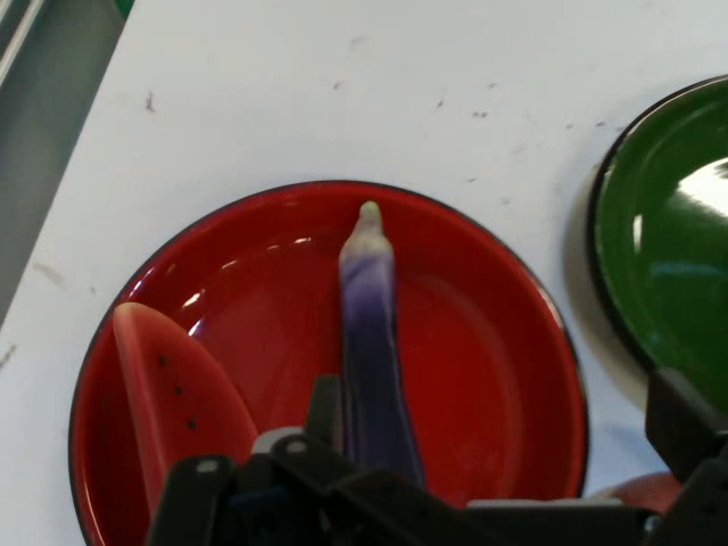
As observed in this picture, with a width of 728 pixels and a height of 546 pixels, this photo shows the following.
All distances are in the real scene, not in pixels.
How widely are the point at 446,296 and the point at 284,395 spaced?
0.10 m

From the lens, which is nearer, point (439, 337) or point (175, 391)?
point (175, 391)

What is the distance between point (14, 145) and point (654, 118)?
574 millimetres

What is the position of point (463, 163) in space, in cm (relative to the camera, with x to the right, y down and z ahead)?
(6.0, -6.6, 41.6)

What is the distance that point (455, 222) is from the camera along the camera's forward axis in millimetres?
361

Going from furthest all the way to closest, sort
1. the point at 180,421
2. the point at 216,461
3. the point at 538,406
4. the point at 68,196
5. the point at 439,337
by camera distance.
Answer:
1. the point at 68,196
2. the point at 439,337
3. the point at 538,406
4. the point at 180,421
5. the point at 216,461

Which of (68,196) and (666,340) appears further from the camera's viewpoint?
(68,196)

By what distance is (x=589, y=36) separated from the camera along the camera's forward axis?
1.477 feet

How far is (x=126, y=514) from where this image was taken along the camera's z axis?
325mm

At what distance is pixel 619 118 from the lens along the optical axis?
0.42 metres

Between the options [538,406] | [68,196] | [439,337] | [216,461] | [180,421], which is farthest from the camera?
[68,196]

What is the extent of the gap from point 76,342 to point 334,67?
236 mm

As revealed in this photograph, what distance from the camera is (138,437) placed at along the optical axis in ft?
0.93

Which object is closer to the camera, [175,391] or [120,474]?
[175,391]

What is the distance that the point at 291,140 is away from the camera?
43.5 centimetres

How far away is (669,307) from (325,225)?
0.616 ft

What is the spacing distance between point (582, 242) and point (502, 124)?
0.304 feet

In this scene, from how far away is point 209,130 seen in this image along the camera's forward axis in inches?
17.50

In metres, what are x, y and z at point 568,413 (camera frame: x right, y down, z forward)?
(0.093, 0.065, 0.315)

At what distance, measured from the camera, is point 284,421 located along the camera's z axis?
354mm

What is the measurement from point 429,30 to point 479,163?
0.11m

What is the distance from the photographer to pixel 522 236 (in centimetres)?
39.1

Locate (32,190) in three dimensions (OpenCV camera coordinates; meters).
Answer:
(-0.334, -0.082, 0.699)
